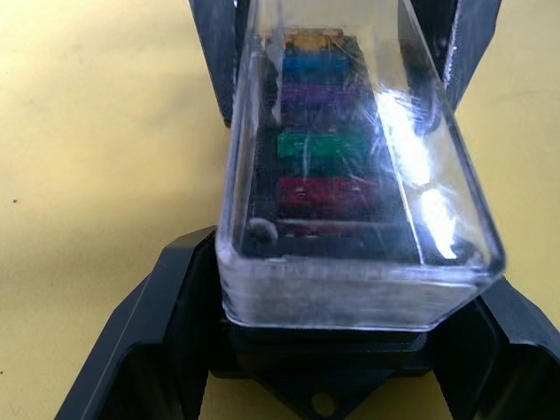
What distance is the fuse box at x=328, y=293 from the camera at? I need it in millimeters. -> Approx. 55 millimeters.
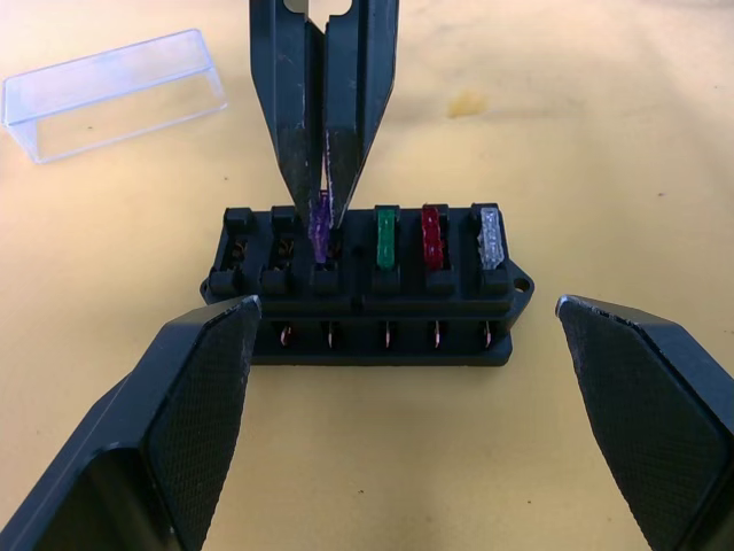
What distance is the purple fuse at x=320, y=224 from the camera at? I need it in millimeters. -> Approx. 126 millimeters.
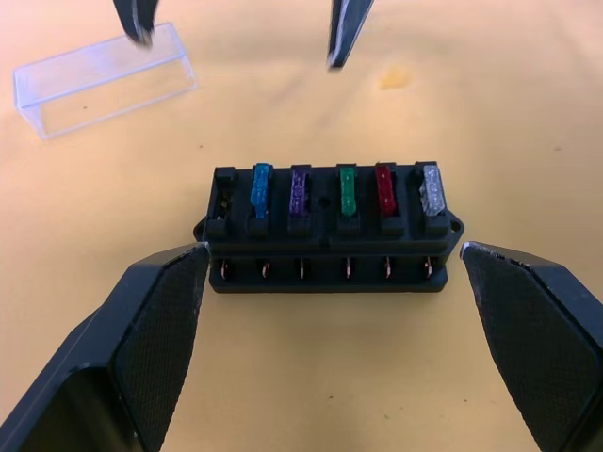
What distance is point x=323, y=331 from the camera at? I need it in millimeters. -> Approx. 137 millimeters.
